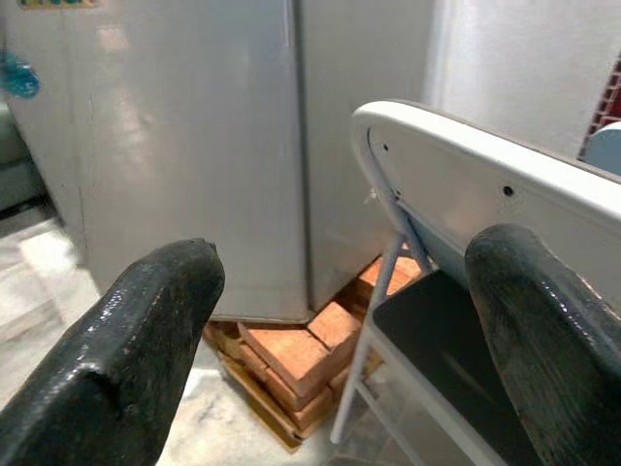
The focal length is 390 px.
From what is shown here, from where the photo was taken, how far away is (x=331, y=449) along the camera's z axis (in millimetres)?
795

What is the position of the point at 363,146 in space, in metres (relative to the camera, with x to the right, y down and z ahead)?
(0.060, -0.088, 0.404)

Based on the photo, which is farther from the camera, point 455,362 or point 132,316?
point 455,362

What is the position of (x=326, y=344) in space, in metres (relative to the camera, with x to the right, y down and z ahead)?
(0.041, 0.224, 0.774)

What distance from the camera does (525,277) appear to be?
7.5 centimetres

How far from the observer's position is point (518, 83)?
2.245 feet

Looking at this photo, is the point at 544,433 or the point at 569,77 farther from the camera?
the point at 569,77

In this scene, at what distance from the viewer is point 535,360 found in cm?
7.2

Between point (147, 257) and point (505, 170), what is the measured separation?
22.1 cm

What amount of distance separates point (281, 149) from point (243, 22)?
172mm

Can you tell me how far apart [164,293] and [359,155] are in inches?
15.04

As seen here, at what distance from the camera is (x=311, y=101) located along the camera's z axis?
1.819 feet

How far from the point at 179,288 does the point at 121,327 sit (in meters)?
0.016

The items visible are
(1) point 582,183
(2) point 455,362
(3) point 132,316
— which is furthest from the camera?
(2) point 455,362

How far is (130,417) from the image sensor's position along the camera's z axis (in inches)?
2.41

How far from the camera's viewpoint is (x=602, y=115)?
1.991ft

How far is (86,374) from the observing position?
55mm

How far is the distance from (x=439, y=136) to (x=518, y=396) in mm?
222

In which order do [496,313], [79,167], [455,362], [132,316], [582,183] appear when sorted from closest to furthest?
[132,316] < [496,313] < [582,183] < [455,362] < [79,167]

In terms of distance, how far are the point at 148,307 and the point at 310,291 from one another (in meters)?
0.713

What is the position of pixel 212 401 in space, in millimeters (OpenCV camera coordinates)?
(-214, 390, 894)

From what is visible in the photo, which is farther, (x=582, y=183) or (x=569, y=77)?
(x=569, y=77)

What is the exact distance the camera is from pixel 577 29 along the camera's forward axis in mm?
590
